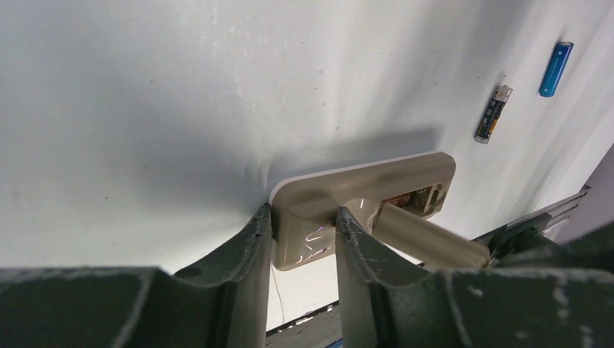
Along where the gripper points, the separation between its tips and the dark battery at pixel (502, 93) is 4.0in.
Depth-wise, along the approach, the blue battery at pixel (563, 47) lies in front of the fingers by 5.7in.
From the hand's current position, the dark battery at pixel (502, 93) is to the right.
To center on the blue battery at pixel (563, 47), the arm must translate right.
